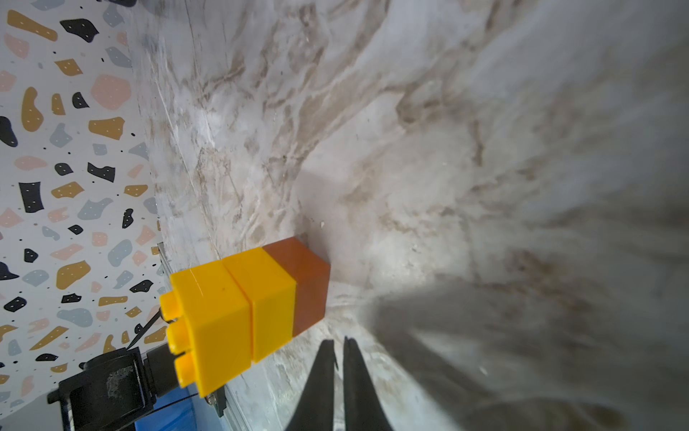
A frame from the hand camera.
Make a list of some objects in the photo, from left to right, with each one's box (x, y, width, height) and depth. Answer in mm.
- yellow toy block: [160, 261, 92, 136]; 82 mm
- yellow toy block: [222, 248, 74, 114]; 97 mm
- brown toy block: [263, 237, 67, 100]; 110 mm

